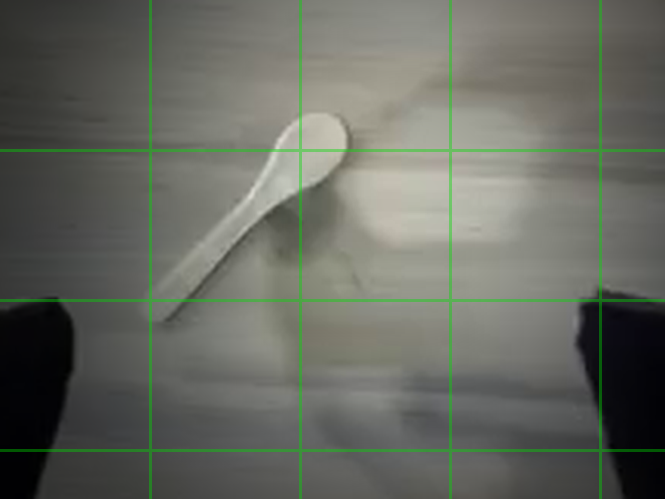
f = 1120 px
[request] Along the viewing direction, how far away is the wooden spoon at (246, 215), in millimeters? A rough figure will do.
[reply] Somewhere near 443 mm.
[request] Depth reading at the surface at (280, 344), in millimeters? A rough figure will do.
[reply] That's 449 mm.
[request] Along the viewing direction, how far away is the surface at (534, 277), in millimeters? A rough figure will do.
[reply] It's 442 mm away.
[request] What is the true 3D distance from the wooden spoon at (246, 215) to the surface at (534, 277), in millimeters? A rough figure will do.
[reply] roughly 116 mm
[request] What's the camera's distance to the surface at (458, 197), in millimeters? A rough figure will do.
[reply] I'd say 441 mm.
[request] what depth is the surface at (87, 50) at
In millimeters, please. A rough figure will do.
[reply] 442 mm or so.
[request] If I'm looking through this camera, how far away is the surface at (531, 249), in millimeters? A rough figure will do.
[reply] Looks like 441 mm.
